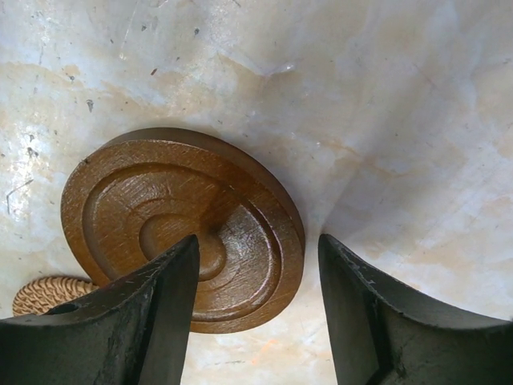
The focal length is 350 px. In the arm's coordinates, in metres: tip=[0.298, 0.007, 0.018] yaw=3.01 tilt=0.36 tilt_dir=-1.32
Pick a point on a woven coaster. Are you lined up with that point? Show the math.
Woven coaster: at (46, 292)
Where the gripper would land: (258, 242)
Gap right in the image ≈ -0.124 m
Gap up in the image ≈ -0.056 m
Image right, in the arm's axes = (cos(yaw), sin(yaw)) = (cos(3.01), sin(3.01)) = (-0.991, 0.131)
Image up, in the arm's axes = (-sin(yaw), cos(yaw)) = (-0.131, -0.991)
Move = gap right × image right + gap up × image up = -0.124 × (-0.991, 0.131) + (-0.056) × (-0.131, -0.991) = (0.130, 0.039) m
Target = tip + move = (0.298, 0.007) + (0.130, 0.039) = (0.428, 0.046) m
Length of the move = √(0.130² + 0.039²) = 0.136 m
Lined up (within 0.02 m)? 0.136 ≥ 0.02, so no
